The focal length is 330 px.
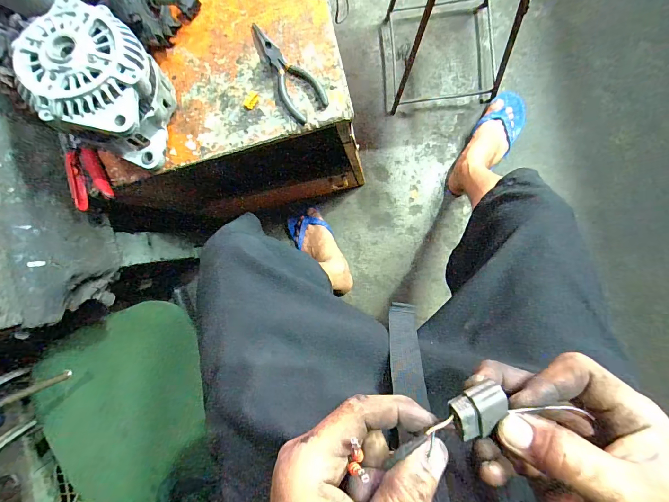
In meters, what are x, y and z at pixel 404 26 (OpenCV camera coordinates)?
(0.193, -0.615, 0.918)

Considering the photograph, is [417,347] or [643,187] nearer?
[417,347]

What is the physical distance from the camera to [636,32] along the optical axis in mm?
887

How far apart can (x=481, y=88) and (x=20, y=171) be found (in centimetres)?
97.7

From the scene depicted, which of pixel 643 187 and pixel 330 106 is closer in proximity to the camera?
pixel 330 106

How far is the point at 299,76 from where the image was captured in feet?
1.49

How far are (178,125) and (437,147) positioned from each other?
0.68 meters

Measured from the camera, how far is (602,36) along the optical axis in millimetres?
895

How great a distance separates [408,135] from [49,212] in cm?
79.9

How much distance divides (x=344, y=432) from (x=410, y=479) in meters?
0.04

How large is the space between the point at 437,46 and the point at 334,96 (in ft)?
2.20

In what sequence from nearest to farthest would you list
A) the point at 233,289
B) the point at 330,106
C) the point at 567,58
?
the point at 233,289 → the point at 330,106 → the point at 567,58

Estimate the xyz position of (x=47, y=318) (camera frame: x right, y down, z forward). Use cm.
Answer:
(-39.6, 9.2, 46.2)

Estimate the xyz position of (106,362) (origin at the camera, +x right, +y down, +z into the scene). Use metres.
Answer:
(-0.470, 0.229, 0.688)

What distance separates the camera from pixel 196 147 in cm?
47.9

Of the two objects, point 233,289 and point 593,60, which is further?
point 593,60

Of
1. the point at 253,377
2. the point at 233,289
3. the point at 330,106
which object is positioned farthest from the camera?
the point at 330,106

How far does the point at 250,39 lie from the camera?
1.525 ft

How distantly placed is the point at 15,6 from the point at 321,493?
25.89 inches

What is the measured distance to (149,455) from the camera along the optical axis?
743mm

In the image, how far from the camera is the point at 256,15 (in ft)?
1.52

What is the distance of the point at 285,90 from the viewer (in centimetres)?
45.2

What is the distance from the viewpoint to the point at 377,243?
0.94 m
